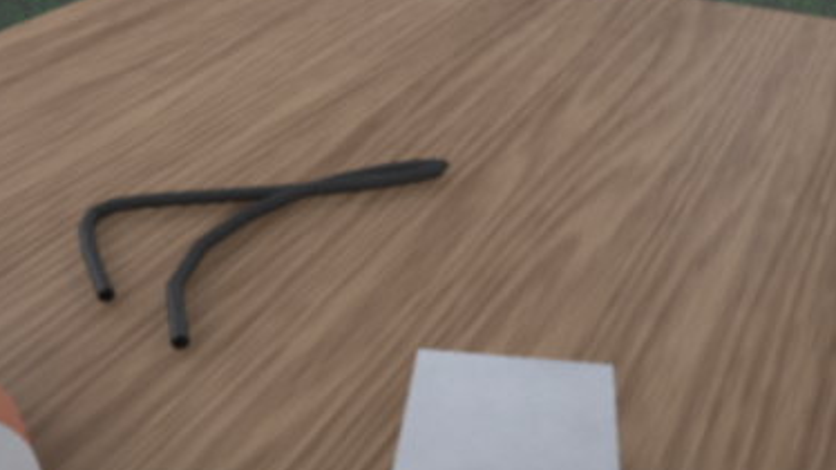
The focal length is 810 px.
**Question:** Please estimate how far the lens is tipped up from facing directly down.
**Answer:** 55 deg.

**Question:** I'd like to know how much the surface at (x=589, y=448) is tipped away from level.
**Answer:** 0 deg.

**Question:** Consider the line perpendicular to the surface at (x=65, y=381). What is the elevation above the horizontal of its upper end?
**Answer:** 90 deg.

